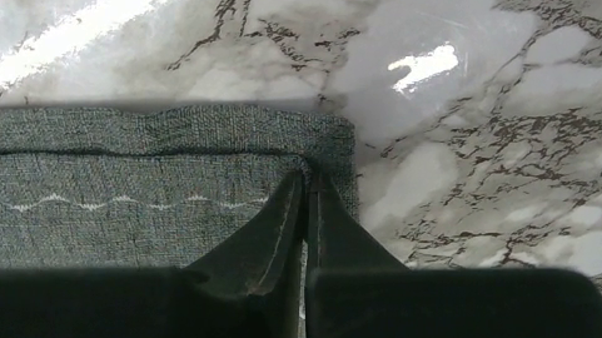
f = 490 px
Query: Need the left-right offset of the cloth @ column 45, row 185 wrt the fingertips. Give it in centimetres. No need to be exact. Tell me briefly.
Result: Roughly 8 centimetres to the left for the cloth.
